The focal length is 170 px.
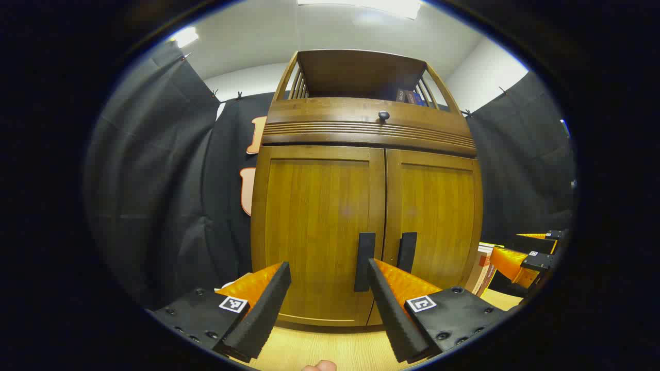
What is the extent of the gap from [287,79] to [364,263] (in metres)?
0.653

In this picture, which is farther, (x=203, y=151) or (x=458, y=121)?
(x=203, y=151)

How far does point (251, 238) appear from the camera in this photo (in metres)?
0.324

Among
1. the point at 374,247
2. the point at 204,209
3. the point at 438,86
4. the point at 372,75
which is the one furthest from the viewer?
the point at 204,209

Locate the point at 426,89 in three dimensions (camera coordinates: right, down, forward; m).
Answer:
(0.416, -0.479, 0.497)

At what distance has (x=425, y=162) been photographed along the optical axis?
0.330 meters

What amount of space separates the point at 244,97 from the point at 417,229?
137.6 centimetres

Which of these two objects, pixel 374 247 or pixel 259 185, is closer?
pixel 374 247

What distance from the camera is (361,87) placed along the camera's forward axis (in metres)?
0.699

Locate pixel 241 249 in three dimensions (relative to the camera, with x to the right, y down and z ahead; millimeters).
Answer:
(-558, 442, 868)

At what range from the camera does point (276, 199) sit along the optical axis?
0.339m

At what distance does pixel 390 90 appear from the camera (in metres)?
0.689

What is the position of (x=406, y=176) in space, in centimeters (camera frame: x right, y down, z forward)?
(16.7, -2.7, 33.2)

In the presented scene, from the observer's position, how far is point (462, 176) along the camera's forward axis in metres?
0.312

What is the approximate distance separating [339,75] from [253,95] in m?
0.719

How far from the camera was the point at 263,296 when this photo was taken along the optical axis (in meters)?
0.080

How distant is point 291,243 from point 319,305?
0.669 feet

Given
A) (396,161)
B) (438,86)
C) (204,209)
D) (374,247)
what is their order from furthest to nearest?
(204,209), (438,86), (396,161), (374,247)

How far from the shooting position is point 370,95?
754mm

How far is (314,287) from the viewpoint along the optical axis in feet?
1.029

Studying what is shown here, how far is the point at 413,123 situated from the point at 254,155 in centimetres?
82.5

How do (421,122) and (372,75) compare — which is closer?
(421,122)

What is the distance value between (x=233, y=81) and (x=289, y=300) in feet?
6.432
